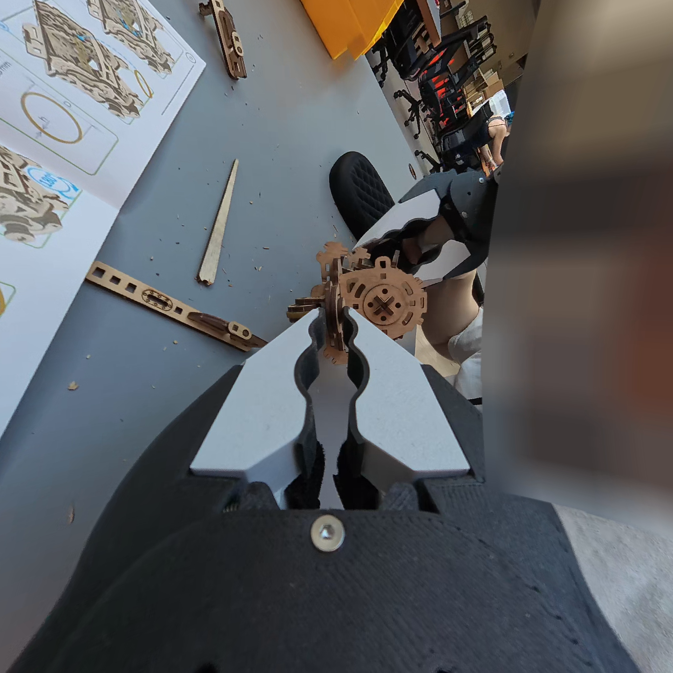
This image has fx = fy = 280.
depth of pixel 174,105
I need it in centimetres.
approx. 17 centimetres
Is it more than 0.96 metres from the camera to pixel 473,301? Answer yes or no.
no
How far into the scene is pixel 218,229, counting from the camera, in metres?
approx. 0.17 metres
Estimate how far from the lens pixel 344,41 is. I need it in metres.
approx. 0.38 metres
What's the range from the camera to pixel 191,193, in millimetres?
approx. 167 millimetres
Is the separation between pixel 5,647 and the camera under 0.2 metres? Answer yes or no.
yes
